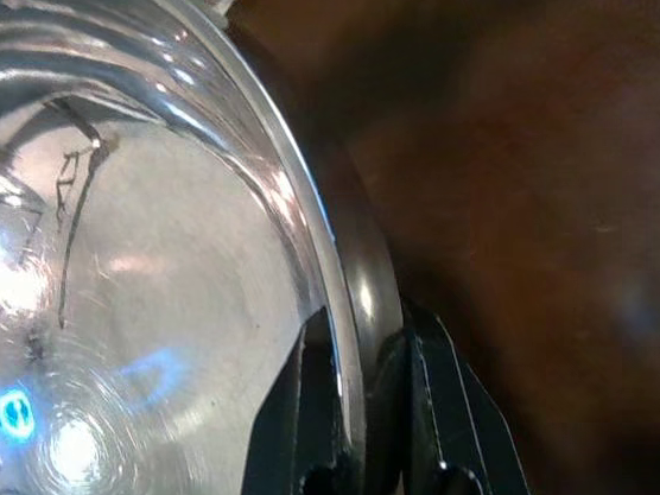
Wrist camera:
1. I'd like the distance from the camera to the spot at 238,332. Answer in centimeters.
11.8 cm
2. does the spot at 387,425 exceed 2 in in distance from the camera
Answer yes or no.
Yes
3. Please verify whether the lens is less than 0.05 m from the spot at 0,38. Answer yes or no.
No
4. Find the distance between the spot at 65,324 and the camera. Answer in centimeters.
14.7 cm
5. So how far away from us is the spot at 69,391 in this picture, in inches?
5.7 in
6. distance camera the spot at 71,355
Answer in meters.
0.145 m
